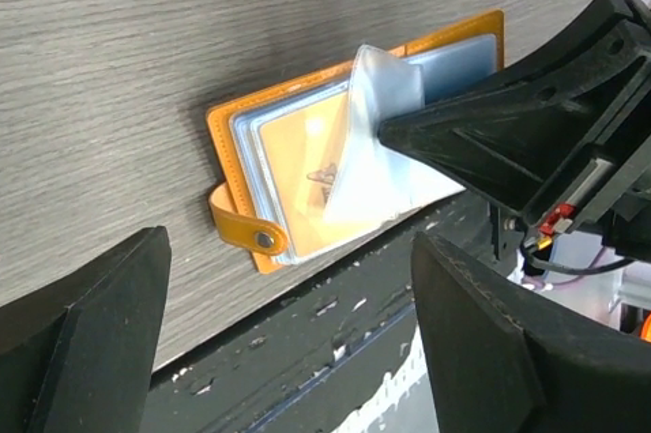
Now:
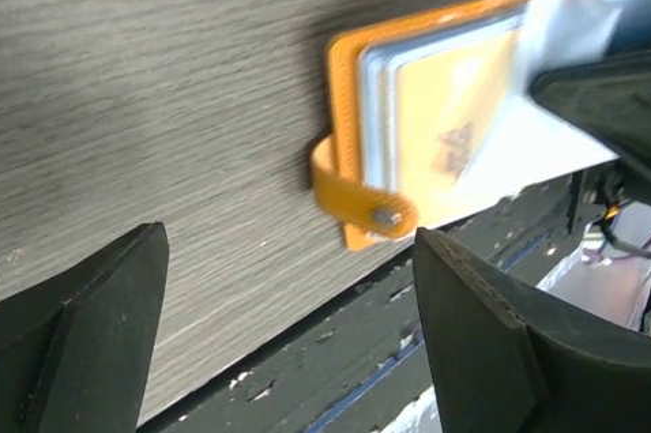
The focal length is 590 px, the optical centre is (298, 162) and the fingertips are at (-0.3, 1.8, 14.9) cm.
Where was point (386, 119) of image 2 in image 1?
[260, 166]
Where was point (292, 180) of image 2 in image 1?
[203, 211]
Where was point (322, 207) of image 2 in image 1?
[224, 238]
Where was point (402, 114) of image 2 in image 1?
[272, 162]
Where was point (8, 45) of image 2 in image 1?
out of view
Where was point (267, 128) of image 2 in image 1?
[179, 170]
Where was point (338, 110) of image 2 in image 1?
[223, 160]
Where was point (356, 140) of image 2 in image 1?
[242, 182]
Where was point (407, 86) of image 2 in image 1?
[270, 140]
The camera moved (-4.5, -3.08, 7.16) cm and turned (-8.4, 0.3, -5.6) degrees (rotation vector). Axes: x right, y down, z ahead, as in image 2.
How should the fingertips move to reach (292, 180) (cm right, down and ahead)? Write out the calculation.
Match in image 1: (203, 211)
Lens distortion: small
With the camera's turn undone = (203, 211) rotated by (8.4, -0.3, 5.6) degrees = (200, 115)
Disparity in x = 200 − 292 = -92 px
Pixels from centre = 200 − 298 = -98 px
Depth = (focal length × move right − pixels from centre × move ahead) / disparity = (590 × (-4.5) − (-98) × 7.16) / (-92) = (-2655 − (-701.68)) / (-92) = -1953.32 / (-92) = 21.2 cm
Right of the camera = (x − centre x) × depth / focal length = (292 − 298) × 21.2 / 590 = -0.2 cm
Down from the camera = (y − centre y) × depth / focal length = (180 − 162) × 21.2 / 590 = 0.6 cm
Offset = (right, down, depth) − fingertips = (-0.2, 0.6, 21.2) − (-0.3, 1.8, 14.9) = (0.1, -1.2, 6.3) cm
Would closing now pinch that exact spot? no
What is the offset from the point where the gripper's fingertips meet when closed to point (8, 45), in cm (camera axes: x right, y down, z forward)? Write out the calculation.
Match in image 1: out of view, so can't triangulate
Estimated depth ≈ 13.6 cm
Right of the camera = (x − centre x) × depth / focal length = (8 − 298) × 13.6 / 590 = -6.7 cm
Down from the camera = (y − centre y) × depth / focal length = (45 − 162) × 13.6 / 590 = -2.7 cm
Offset = (right, down, depth) − fingertips = (-6.7, -2.7, 13.6) − (-0.3, 1.8, 14.9) = (-6.4, -4.5, -1.3) cm
Would closing now pinch that exact spot? no
